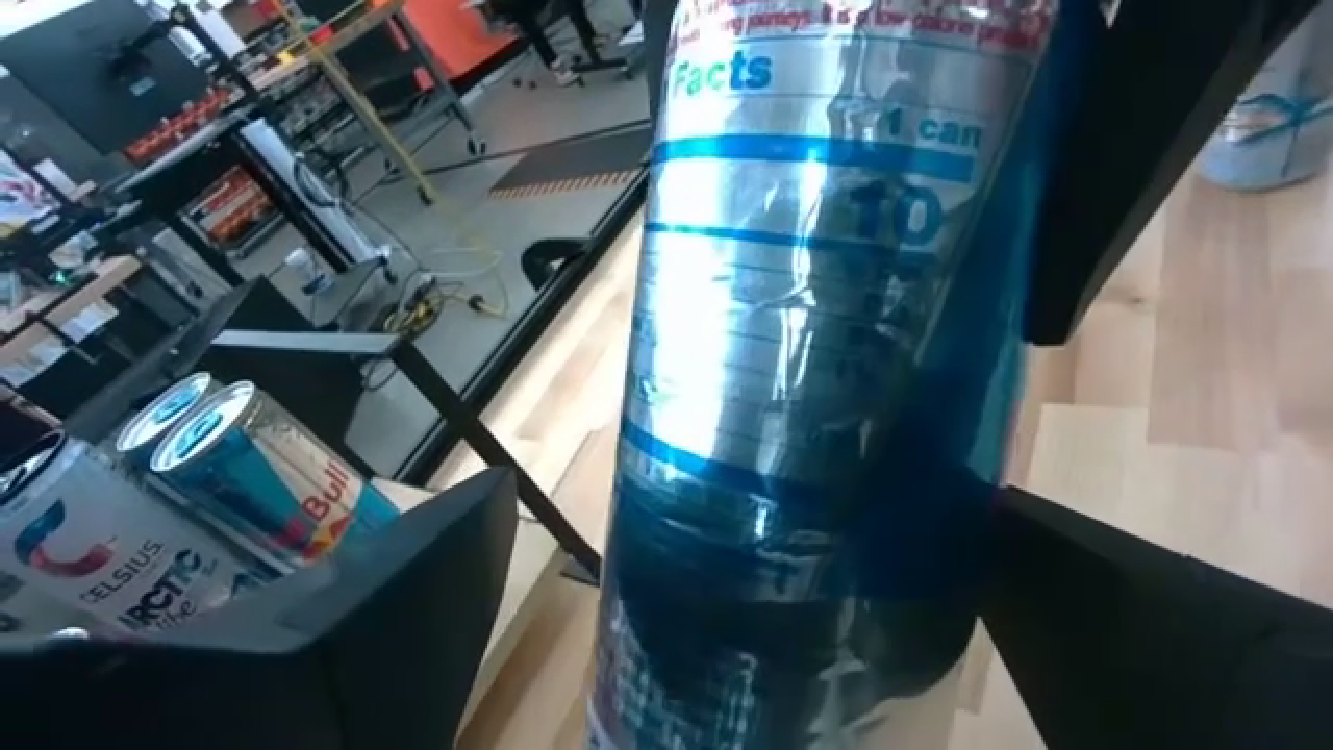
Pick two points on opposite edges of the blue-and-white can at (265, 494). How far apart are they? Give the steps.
Actual size ≈ 5.2 cm
Endpoints: (237, 529), (313, 436)
Size in pixels = √((313 − 237)² + (529 − 436)²) = 120 px
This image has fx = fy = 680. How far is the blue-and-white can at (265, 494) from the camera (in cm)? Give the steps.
Distance from the camera = focal length × actual size ÷ size in pixels = 680 × 5.2 ÷ 120 = 29.5 cm
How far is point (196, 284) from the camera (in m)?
2.957
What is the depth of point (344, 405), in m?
2.540
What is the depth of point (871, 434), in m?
0.071
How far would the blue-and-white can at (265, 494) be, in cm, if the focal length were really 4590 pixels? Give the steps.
Distance from the camera = focal length × actual size ÷ size in pixels = 4590 × 5.2 ÷ 120 = 198.9 cm
